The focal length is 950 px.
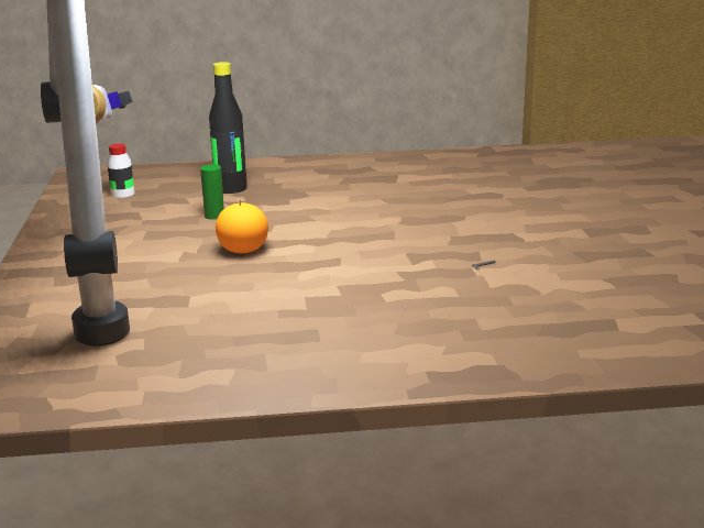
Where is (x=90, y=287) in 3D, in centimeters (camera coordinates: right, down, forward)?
(-32.6, 3.0, 117.9)

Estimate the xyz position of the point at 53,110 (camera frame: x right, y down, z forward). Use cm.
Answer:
(-39.3, -20.2, 124.4)

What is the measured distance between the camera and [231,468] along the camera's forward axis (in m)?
2.061

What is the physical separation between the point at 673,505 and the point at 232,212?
1.115 m

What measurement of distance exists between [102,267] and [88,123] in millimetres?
178

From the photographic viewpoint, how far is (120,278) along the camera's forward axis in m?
1.390

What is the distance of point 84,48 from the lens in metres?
1.156

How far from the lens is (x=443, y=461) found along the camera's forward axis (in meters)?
2.069

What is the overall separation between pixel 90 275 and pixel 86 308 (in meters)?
0.049

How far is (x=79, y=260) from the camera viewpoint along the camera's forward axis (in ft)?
3.794

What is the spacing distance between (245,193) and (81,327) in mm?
600

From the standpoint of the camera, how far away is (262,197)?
1.708 meters

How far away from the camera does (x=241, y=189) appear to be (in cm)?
173.7

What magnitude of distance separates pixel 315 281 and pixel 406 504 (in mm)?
752

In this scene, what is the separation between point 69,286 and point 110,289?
200 millimetres

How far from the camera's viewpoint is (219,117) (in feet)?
5.499

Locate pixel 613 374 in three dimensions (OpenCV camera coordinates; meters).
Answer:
(0.306, 0.129, 1.110)

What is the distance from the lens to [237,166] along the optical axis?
1.715 meters
